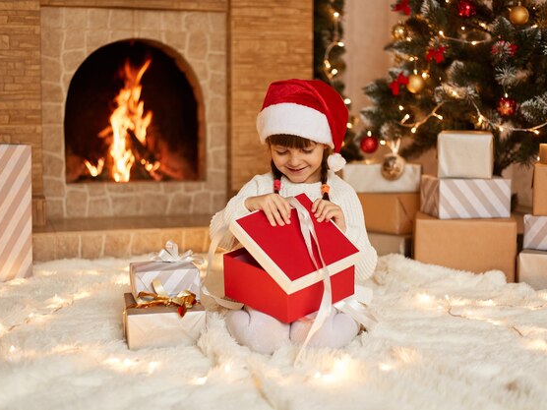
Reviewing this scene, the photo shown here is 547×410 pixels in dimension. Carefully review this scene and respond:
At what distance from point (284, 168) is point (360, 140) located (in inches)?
48.2

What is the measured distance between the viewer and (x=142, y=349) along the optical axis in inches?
65.7

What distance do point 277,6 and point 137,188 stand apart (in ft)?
3.41

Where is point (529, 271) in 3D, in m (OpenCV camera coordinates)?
(0.84, 0.22, 2.33)

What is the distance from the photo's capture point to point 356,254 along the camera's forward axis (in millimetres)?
1700

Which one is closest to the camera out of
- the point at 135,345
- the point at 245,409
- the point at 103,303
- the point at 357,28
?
the point at 245,409

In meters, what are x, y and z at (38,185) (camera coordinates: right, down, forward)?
(-0.99, -0.08, 3.03)

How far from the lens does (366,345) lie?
170cm

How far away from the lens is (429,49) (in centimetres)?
272

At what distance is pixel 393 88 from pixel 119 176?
1315mm

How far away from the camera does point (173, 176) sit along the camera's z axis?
3440mm

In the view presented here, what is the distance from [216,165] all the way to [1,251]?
120 cm

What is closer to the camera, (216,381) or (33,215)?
(216,381)

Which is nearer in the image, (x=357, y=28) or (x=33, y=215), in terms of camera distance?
(x=33, y=215)

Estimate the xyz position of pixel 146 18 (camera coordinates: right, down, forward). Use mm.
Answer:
(-563, -826, 3166)

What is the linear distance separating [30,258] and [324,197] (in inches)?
42.8

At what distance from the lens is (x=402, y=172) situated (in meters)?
2.76

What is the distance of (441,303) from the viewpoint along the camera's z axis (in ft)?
6.92

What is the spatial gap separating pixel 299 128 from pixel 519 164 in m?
1.33

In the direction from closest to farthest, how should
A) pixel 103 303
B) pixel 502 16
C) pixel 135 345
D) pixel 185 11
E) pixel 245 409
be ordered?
pixel 245 409, pixel 135 345, pixel 103 303, pixel 502 16, pixel 185 11

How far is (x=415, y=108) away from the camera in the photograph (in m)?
2.90

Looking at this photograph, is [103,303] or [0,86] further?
[0,86]

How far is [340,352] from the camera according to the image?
1596 mm
